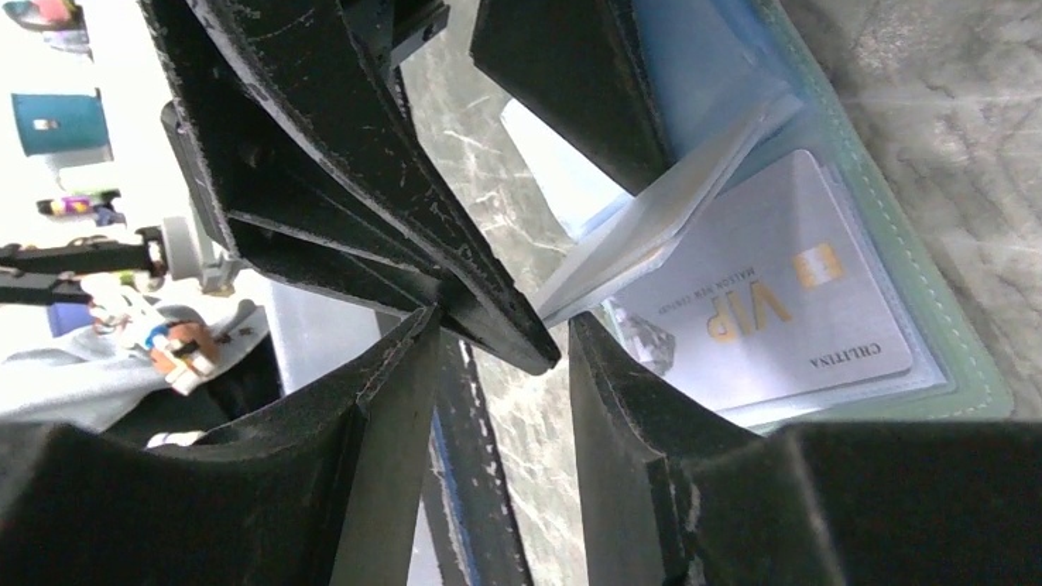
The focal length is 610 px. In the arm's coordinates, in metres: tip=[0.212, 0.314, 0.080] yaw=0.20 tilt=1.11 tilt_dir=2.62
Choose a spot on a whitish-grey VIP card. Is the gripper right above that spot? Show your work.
Whitish-grey VIP card: at (777, 290)
Spot straight below the gripper: (501, 321)
Gap right in the image: about 0.028 m
Gap up in the image: about 0.003 m
Image right, in the arm's axes = (cos(yaw), sin(yaw)) = (cos(0.20), sin(0.20)) = (0.980, 0.199)
Image up, in the arm's axes = (-sin(yaw), cos(yaw)) = (-0.199, 0.980)
Move = gap right * image right + gap up * image up = 0.028 * (0.980, 0.199) + 0.003 * (-0.199, 0.980) = (0.027, 0.009) m
New position = tip + move = (0.212, 0.314) + (0.027, 0.009) = (0.239, 0.323) m
Length of the move = sqrt(0.027^2 + 0.009^2) = 0.028 m
Lined up (within 0.02 m)? 0.028 >= 0.02, so no
